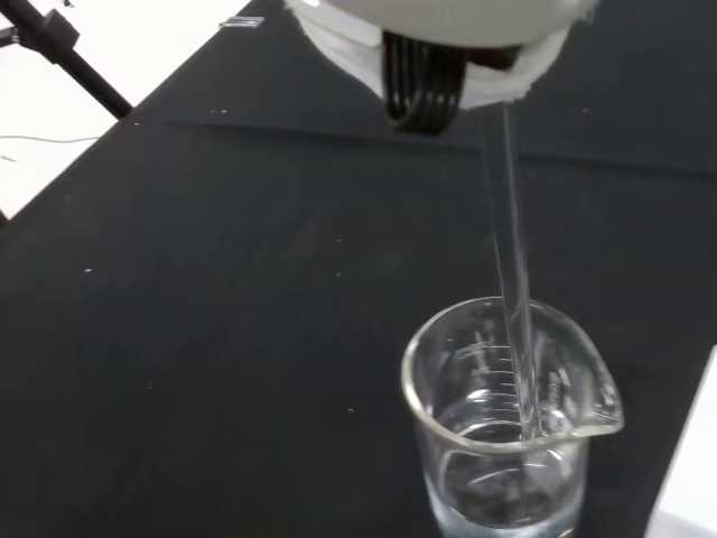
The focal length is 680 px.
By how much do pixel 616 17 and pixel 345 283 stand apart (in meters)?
0.372

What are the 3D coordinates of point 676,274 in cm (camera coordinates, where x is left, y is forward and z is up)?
(-17.8, 39.0, -0.2)

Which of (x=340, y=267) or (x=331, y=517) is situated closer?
(x=331, y=517)

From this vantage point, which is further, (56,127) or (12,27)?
(56,127)

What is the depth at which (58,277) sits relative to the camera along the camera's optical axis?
1.575 feet

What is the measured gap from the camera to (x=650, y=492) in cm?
30.6

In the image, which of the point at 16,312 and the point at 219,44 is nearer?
the point at 16,312

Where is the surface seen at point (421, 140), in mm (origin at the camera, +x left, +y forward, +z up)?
(-46, 521, 99)

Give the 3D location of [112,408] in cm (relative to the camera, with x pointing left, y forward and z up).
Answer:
(14.1, 39.0, -7.8)

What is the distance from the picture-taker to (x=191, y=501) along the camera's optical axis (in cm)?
34.0

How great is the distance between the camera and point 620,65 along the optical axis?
551 millimetres

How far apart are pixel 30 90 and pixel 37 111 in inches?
5.98

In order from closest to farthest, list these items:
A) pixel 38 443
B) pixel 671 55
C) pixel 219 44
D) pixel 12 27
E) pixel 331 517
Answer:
1. pixel 331 517
2. pixel 38 443
3. pixel 671 55
4. pixel 12 27
5. pixel 219 44

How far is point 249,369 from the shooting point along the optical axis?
0.393 meters

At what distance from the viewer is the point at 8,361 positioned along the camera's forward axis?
16.90 inches

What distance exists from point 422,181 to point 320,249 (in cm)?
9.3

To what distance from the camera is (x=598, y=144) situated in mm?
485

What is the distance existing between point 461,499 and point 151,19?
9.299 ft

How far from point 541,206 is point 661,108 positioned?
136 mm

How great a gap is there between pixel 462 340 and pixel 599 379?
60 millimetres

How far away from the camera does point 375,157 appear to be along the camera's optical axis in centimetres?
51.8

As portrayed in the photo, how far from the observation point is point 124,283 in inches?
18.25

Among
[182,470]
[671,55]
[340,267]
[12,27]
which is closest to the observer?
[182,470]
